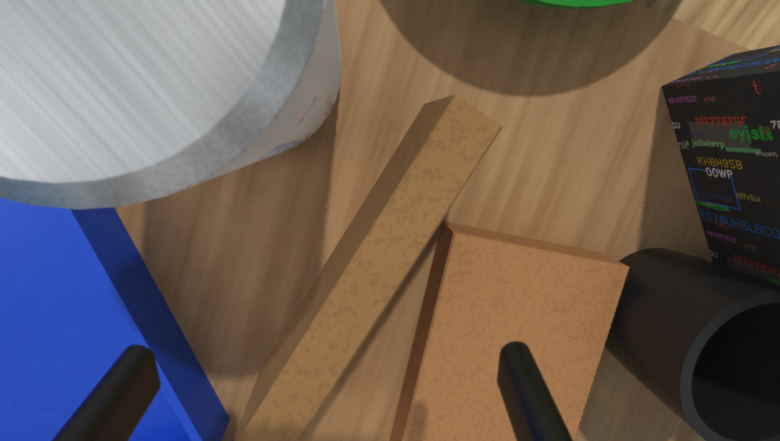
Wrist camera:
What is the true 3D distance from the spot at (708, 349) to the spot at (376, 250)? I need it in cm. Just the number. 16
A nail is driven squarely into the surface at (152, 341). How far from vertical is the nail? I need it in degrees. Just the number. 89
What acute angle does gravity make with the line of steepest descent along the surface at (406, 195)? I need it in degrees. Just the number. 90
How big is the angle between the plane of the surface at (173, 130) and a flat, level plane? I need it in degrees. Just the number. 0
